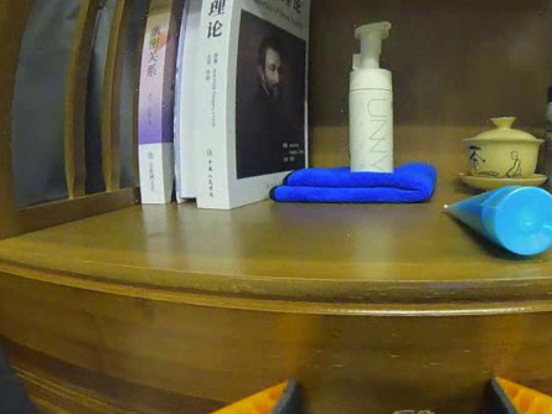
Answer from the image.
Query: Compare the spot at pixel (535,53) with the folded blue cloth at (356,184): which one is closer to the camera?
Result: The folded blue cloth at (356,184)
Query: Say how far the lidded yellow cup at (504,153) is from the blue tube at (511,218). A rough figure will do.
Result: Roughly 0.21 m
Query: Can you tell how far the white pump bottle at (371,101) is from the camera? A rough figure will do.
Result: Roughly 0.37 m
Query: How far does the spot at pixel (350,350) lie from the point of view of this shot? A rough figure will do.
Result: Roughly 0.13 m
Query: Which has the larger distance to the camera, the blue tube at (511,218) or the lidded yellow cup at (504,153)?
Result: The lidded yellow cup
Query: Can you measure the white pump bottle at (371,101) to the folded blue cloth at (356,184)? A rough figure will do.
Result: Roughly 0.10 m
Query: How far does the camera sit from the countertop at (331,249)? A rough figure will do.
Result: Roughly 0.19 m
